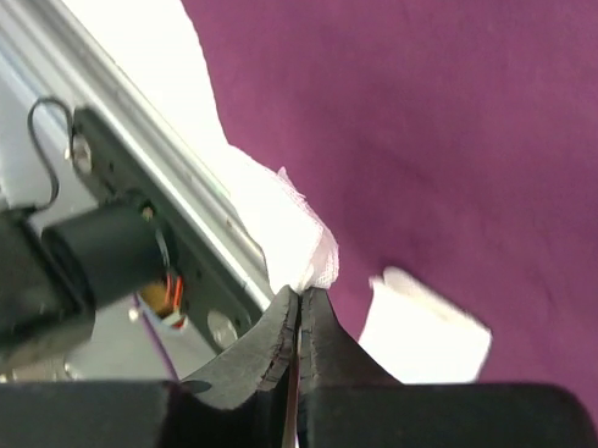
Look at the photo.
Operator: How far away from the viewer does point (488, 343) sit?
Robot: Approx. 17.7cm
Operator: How far away from the viewer does point (183, 57) sit?
Robot: Approx. 24.9cm
Operator: How far away from the viewer does point (378, 333) sit?
Robot: Approx. 20.9cm
Operator: How far away from the viewer does point (284, 263) sit?
Robot: Approx. 14.2cm
Operator: How far away from the viewer does point (186, 106) sit?
Robot: Approx. 26.7cm
Operator: How far away from the viewer does point (554, 217) sit?
Robot: Approx. 14.4cm
